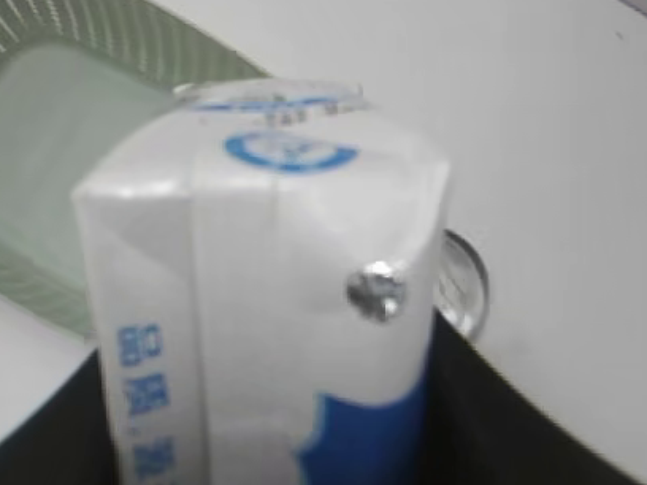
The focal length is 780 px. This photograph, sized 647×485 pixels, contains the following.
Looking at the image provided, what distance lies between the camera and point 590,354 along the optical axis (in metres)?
0.45

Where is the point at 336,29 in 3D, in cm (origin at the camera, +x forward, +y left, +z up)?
(46.7, -0.8, 12.9)

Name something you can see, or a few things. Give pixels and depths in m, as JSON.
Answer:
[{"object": "white table", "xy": [604, 148], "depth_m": 0.471}, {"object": "pale green perforated plastic basket", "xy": [3, 141], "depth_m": 0.442}, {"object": "milk", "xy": [254, 371], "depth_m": 0.079}]

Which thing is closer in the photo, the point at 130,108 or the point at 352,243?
the point at 352,243

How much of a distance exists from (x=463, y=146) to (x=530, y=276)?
0.278ft

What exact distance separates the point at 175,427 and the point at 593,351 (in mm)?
409

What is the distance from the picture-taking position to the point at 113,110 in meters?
0.45

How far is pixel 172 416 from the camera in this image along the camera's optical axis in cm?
8.2

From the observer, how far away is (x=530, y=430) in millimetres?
85

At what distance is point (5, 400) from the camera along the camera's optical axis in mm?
422

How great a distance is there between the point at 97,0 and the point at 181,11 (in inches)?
2.67

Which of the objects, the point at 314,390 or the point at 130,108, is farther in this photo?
the point at 130,108

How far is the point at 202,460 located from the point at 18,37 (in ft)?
1.36

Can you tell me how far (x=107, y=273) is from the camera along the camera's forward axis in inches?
2.97

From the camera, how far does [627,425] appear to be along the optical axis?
0.45m

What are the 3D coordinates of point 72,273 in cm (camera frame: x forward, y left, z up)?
(43.6, 14.2, -1.7)

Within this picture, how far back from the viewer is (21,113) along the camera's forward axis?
445 millimetres
